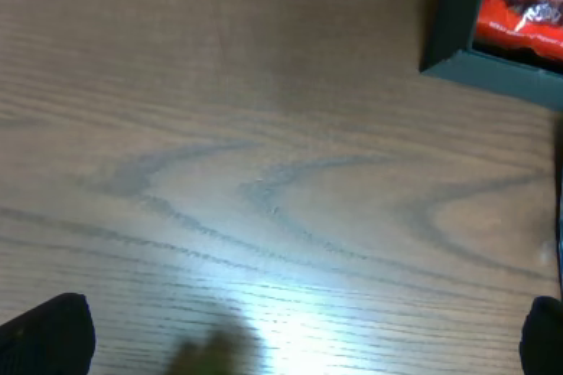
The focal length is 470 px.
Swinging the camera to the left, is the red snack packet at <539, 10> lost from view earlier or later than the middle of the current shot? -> earlier
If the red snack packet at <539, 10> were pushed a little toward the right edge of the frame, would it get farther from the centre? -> yes
